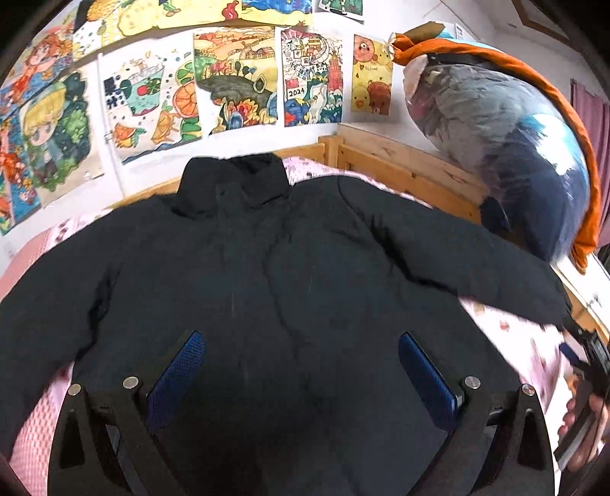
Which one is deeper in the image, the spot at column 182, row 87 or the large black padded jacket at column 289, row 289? the spot at column 182, row 87
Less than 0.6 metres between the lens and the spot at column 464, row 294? yes
